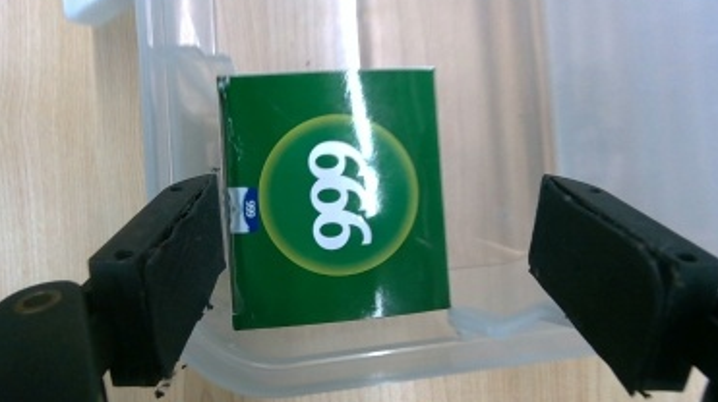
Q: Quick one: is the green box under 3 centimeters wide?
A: no
